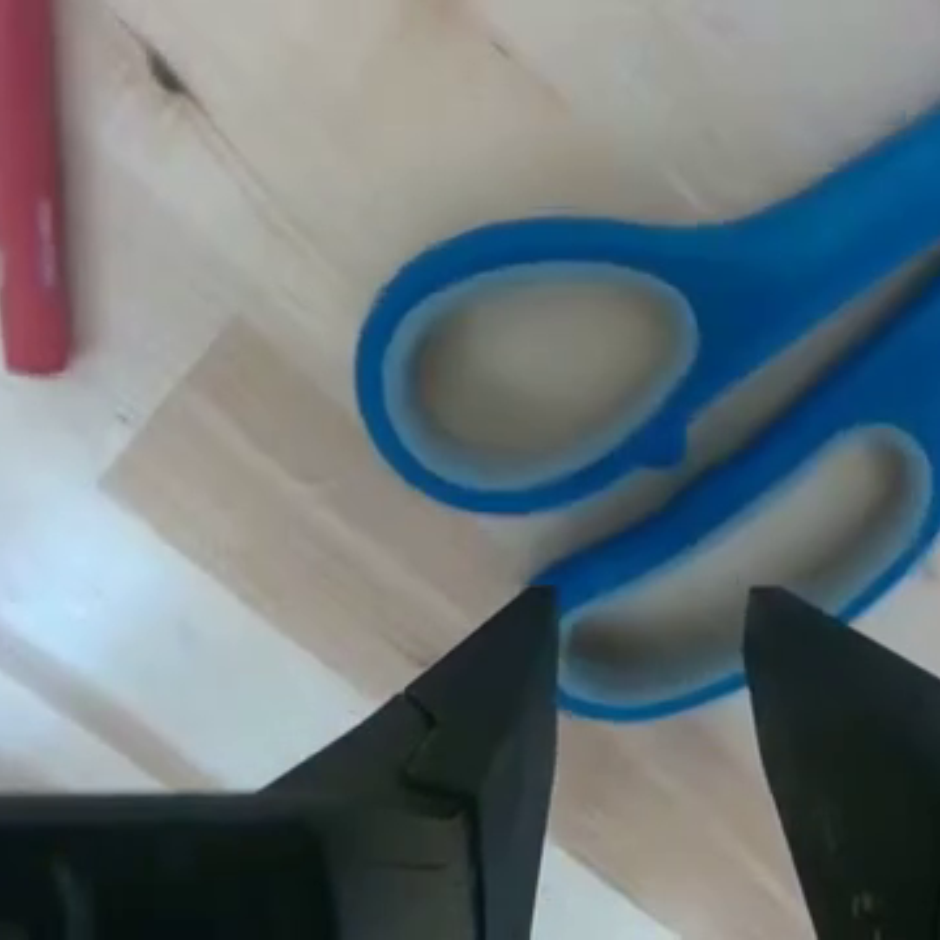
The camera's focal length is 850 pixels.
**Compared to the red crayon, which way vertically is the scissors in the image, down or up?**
down

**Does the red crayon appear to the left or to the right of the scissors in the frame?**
left

